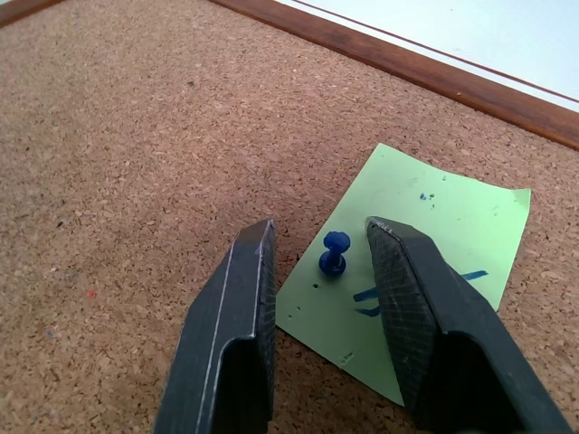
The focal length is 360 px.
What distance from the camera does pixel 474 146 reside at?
123mm

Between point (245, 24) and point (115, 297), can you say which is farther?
point (245, 24)

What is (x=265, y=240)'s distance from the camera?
0.280ft

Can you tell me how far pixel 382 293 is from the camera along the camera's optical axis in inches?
3.45

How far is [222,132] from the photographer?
0.431 feet

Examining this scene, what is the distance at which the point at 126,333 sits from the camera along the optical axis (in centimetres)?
8.9

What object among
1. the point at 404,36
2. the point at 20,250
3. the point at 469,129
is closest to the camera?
the point at 20,250

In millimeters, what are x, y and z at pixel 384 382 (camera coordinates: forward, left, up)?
(81, -23, -38)

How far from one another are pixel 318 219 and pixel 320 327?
33mm

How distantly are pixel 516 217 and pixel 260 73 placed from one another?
112 millimetres

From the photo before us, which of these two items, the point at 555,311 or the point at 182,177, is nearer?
the point at 555,311

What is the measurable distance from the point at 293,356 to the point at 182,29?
169 mm

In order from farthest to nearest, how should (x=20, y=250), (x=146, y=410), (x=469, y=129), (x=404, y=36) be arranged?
(x=404, y=36), (x=469, y=129), (x=20, y=250), (x=146, y=410)

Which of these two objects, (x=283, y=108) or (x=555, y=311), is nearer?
(x=555, y=311)

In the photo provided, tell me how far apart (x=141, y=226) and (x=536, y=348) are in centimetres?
11.1

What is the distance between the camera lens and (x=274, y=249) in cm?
9.9

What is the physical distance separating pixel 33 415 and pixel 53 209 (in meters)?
0.061

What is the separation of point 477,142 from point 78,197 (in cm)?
13.8

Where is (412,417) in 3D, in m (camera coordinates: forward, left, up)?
(0.071, -0.026, -0.041)

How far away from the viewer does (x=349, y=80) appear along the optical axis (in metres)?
0.147

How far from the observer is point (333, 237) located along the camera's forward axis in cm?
9.3

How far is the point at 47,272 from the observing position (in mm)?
100

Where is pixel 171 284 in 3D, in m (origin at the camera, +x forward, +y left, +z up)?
(0.096, 0.031, -0.018)
